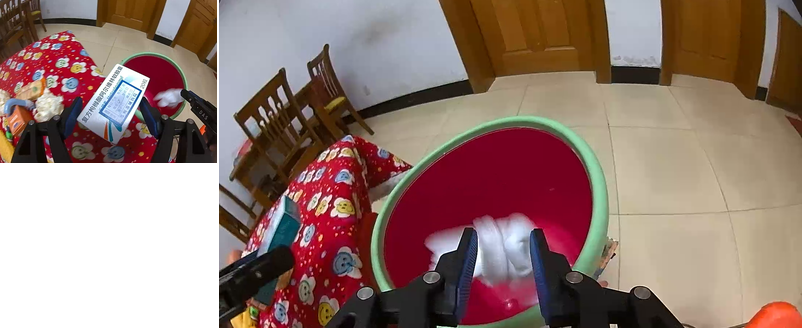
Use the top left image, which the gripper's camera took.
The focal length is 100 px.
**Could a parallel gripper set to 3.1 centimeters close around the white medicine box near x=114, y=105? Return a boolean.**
false

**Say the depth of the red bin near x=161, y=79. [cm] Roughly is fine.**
approximately 37 centimeters

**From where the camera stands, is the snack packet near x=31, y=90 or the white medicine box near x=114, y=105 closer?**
the white medicine box

